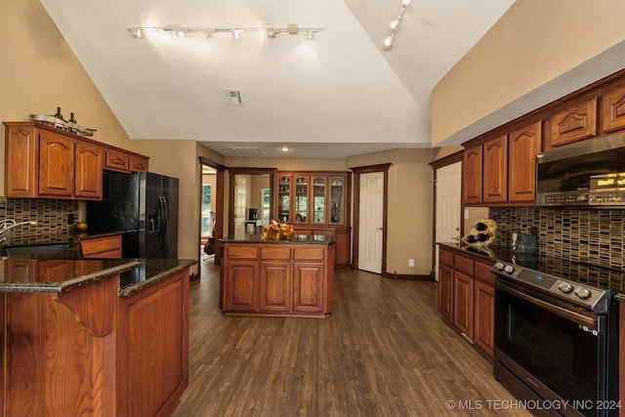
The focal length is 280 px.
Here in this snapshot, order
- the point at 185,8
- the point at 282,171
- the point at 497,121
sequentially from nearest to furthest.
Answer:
the point at 497,121 < the point at 185,8 < the point at 282,171

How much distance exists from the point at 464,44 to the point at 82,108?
182 inches

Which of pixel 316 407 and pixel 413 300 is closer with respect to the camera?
pixel 316 407

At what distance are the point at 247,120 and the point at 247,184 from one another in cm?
446

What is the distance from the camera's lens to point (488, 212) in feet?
11.5

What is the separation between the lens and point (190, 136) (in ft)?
15.4

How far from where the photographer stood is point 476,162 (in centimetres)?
310

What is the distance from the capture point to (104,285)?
45.3 inches

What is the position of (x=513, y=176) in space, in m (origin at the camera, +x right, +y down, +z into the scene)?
(1.78, -0.29, 2.51)

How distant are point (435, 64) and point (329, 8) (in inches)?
50.8

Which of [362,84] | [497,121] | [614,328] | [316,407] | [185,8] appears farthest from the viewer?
[362,84]

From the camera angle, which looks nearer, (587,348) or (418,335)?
(587,348)

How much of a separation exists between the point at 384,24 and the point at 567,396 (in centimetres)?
325

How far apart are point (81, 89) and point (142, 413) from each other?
13.7 feet

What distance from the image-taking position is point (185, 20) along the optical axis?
321cm

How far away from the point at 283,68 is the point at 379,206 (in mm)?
3165

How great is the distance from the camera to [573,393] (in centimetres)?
152

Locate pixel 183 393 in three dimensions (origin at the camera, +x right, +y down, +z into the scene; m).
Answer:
(-0.89, 1.27, 1.94)

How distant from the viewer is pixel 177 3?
3.05 m

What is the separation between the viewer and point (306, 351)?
255cm

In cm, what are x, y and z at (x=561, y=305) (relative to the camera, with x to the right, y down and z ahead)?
(139, 54, 158)

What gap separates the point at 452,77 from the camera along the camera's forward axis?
285 cm

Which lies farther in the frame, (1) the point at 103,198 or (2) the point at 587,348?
(1) the point at 103,198
